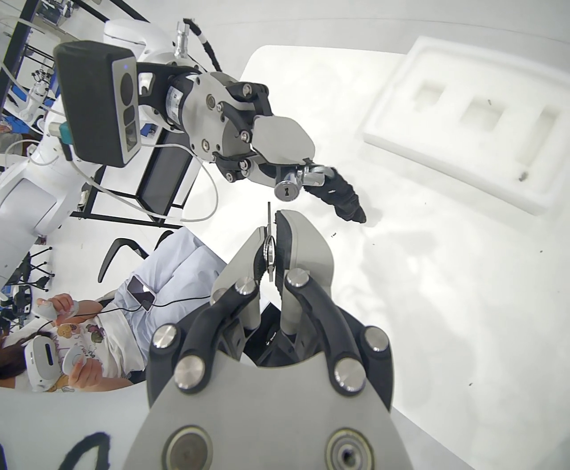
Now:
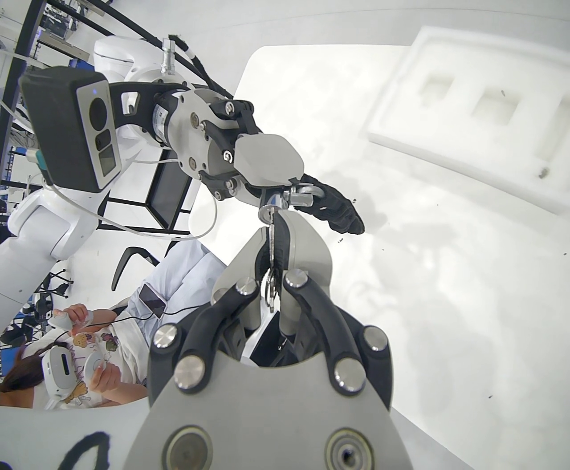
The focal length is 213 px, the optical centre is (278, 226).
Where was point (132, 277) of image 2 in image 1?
[120, 269]
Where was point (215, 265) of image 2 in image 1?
[207, 258]
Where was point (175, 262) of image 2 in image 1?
[166, 255]
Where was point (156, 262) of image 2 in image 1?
[146, 255]
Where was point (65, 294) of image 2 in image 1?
[45, 288]
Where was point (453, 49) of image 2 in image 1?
[446, 59]
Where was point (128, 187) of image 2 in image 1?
[117, 179]
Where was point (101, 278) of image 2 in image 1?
[86, 271]
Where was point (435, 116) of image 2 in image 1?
[427, 121]
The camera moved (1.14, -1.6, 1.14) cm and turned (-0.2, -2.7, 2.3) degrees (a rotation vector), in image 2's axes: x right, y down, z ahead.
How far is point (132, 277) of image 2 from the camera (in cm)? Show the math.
In image 1: (120, 269)
Lens distortion: small
Without the rotation = (120, 269) rotated by (0.2, 2.7, -2.3) degrees = (137, 273)
Disparity in x = 137 - 132 = 5 px, too small to triangulate
Depth by eye ≈ 226.6 cm
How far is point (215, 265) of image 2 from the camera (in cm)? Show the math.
In image 1: (207, 258)
Lens distortion: small
Without the rotation = (207, 258) rotated by (0.2, 2.7, -2.3) degrees = (219, 259)
Disparity in y = 259 - 265 = -6 px, too small to triangulate
Depth by eye ≈ 74.3 cm
